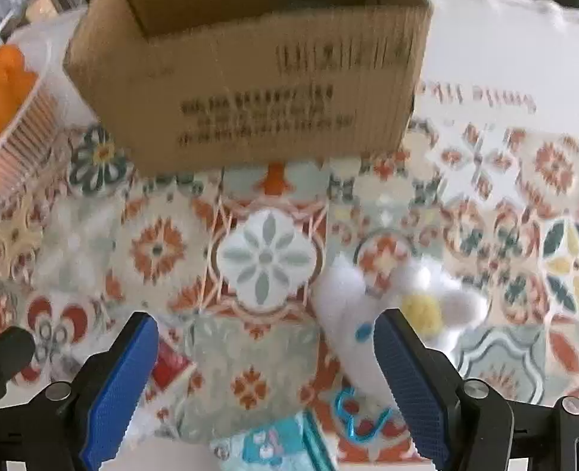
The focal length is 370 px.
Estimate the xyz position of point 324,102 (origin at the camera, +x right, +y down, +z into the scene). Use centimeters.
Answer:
(2.5, -8.9, 23.7)

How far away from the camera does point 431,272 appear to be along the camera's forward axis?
0.686ft

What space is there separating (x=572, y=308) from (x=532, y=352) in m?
0.06

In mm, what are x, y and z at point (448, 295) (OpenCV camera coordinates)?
(93, 35, 198)

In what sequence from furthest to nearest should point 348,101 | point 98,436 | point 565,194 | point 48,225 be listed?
point 48,225
point 565,194
point 348,101
point 98,436

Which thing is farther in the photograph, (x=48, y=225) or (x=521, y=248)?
(x=48, y=225)

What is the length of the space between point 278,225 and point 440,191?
13.9 centimetres

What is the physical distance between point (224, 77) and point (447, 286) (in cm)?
18.5

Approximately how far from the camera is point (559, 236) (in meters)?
0.26

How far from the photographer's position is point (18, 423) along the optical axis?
0.199ft

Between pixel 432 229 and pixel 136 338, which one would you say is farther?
pixel 432 229

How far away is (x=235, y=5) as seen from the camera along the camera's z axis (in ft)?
0.96

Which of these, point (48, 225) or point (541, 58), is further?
point (541, 58)

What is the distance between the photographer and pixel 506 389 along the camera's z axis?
225 millimetres

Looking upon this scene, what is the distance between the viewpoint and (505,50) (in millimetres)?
352

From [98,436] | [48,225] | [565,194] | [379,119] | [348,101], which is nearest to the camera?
[98,436]

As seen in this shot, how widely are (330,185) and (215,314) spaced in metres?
0.14

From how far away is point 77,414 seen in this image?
0.07m

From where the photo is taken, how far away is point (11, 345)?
0.10 metres

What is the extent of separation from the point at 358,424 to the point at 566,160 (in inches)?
12.44

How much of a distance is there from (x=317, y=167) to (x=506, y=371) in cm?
22.8

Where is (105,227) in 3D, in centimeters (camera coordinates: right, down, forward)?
(-16.8, -0.6, 30.7)

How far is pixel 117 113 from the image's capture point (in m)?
0.23
